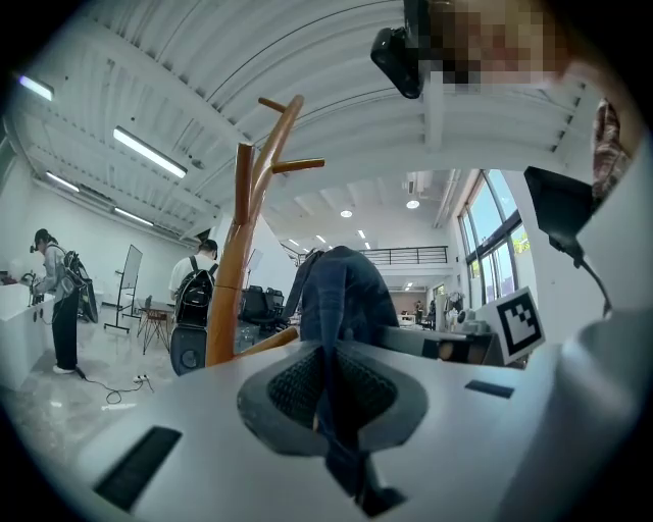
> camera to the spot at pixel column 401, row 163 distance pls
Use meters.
About 1.4 m.
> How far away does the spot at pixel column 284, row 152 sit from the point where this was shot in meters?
About 1.7 m.
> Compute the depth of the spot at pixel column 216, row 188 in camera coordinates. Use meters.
About 2.3 m.
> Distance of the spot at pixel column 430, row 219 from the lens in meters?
About 6.3 m.
